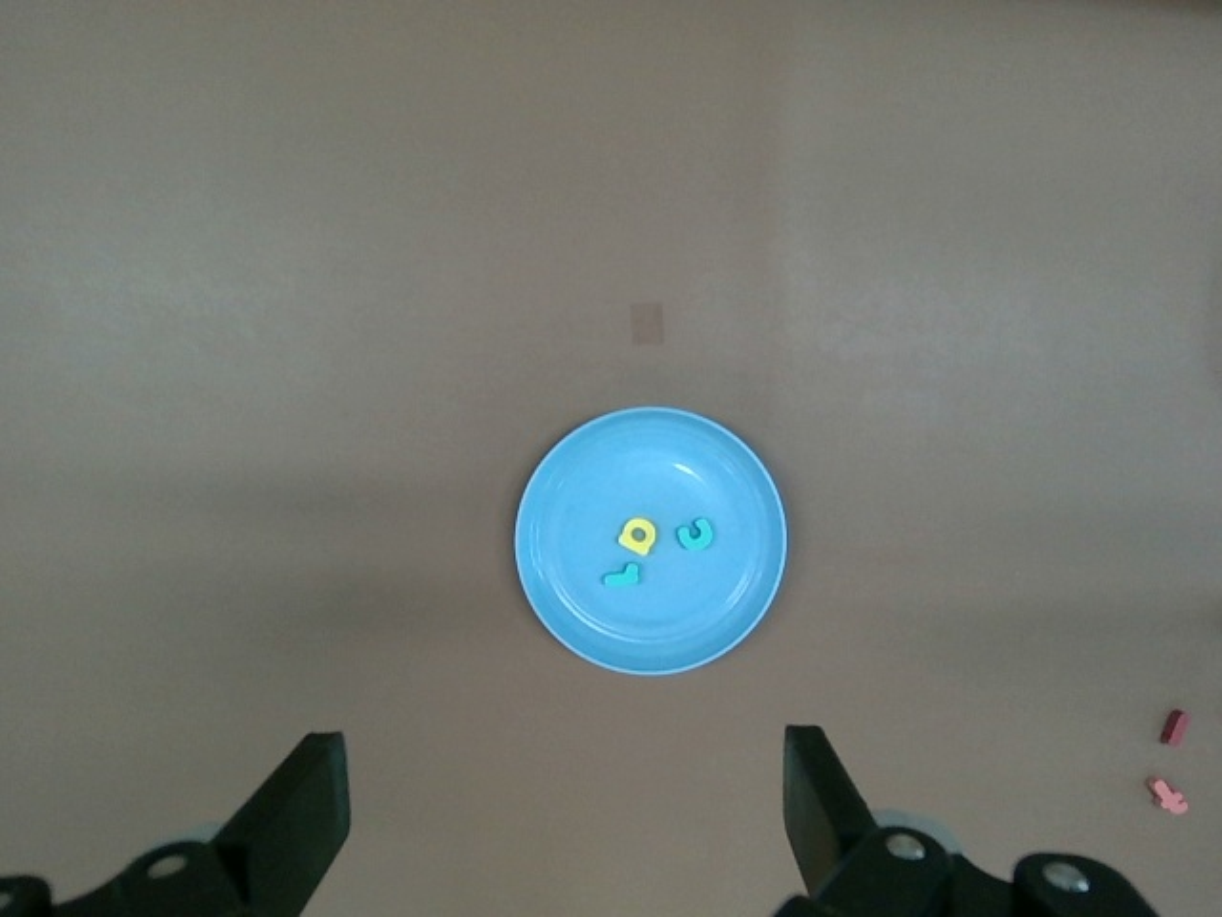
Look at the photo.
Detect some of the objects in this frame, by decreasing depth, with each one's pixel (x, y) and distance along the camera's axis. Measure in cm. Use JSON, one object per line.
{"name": "red plastic piece", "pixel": [1169, 799], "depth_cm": 57.5}
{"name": "red plastic piece", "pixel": [1175, 726], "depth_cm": 57.2}
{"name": "blue plate", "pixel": [650, 539], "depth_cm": 55.4}

